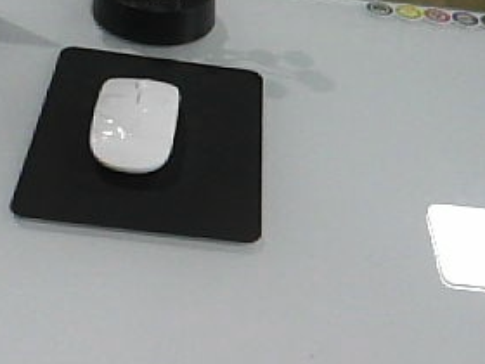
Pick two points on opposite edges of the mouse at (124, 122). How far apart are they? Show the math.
Physical span ≈ 5.8 cm
Endpoints: (92, 117), (174, 132)
Span in the image = √((174 - 92)² + (132 - 117)²) = 83 px
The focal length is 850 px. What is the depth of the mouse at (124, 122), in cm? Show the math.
Depth = focal length × physical span / span in the image = 850 × 5.8 / 83 = 59.4 cm
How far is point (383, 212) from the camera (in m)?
0.598
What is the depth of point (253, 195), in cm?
59.0
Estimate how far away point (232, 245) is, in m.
0.554
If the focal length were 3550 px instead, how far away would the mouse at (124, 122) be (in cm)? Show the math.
Depth = focal length × physical span / span in the image = 3550 × 5.8 / 83 = 248.1 cm
